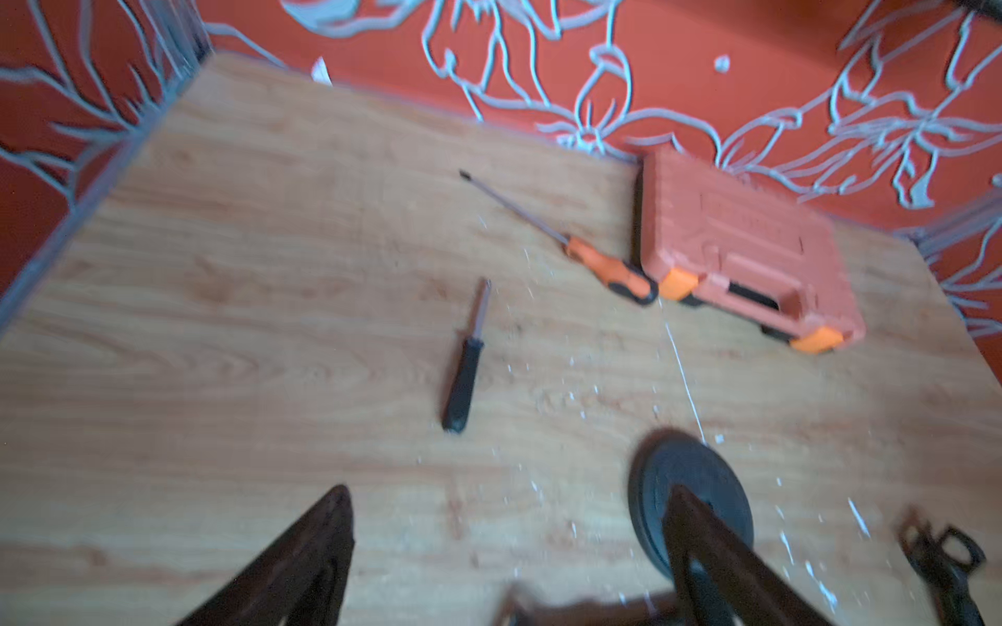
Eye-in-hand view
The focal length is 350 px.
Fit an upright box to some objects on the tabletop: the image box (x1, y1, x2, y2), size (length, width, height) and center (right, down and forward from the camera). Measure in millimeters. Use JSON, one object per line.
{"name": "orange screwdriver", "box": [459, 170, 658, 306], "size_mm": [249, 34, 34], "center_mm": [65, -90, 394]}

